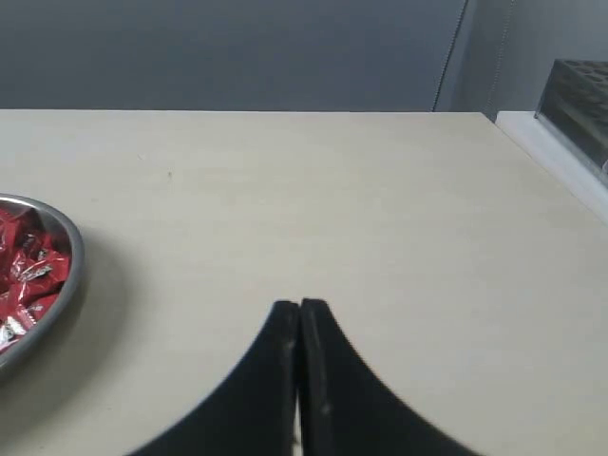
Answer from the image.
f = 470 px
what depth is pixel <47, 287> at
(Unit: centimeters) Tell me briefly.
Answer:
33.6 cm or so.
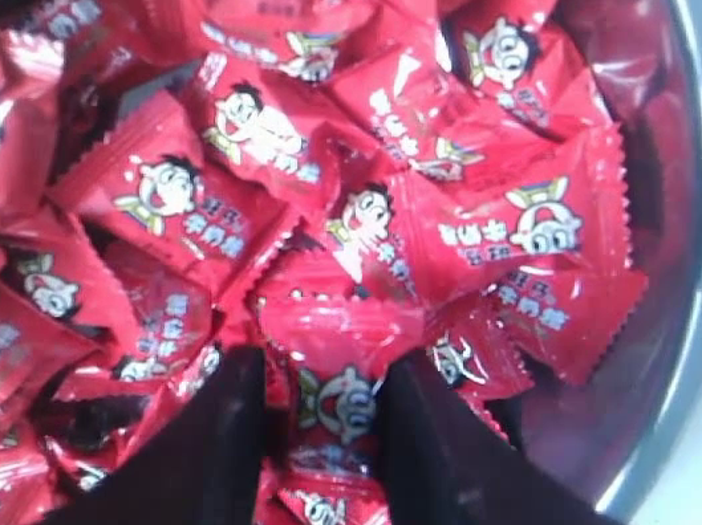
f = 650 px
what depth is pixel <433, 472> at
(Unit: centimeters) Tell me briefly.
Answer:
8.1 cm or so.
